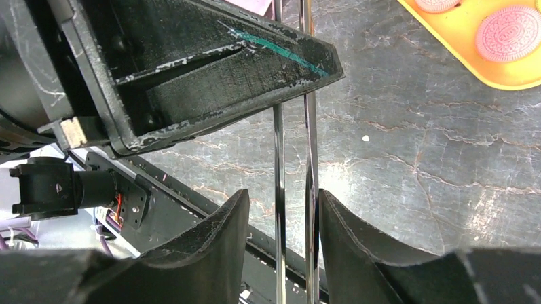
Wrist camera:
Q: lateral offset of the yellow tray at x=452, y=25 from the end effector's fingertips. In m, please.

0.151 m to the right

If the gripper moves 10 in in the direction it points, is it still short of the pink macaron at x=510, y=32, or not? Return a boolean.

False

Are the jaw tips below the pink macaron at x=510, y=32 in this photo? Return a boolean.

True

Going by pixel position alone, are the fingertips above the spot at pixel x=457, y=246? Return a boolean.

True

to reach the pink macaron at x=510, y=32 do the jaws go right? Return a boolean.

True

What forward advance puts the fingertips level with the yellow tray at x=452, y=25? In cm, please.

17.5 cm

